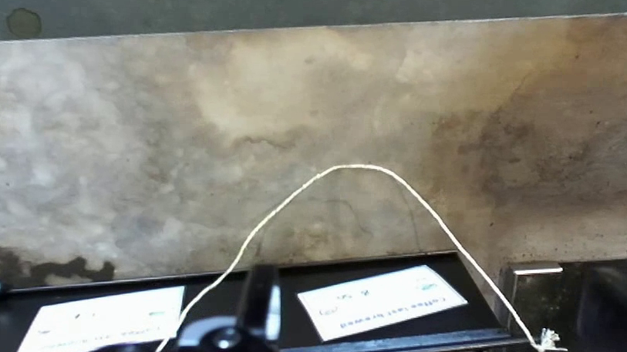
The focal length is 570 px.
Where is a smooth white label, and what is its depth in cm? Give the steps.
Pixel: (356, 306)
Endpoints: (310, 317), (449, 285)
Size in the image = sqrt((449 - 310)^2 + (317 - 285)^2) = 143 px
Physical size ≈ 9.4 cm
Distance = focal length * physical size / size in the image = 570 * 9.4 / 143 = 37.5 cm
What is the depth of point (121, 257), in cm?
39.0
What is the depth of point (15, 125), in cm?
34.6
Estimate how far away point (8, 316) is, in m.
0.369
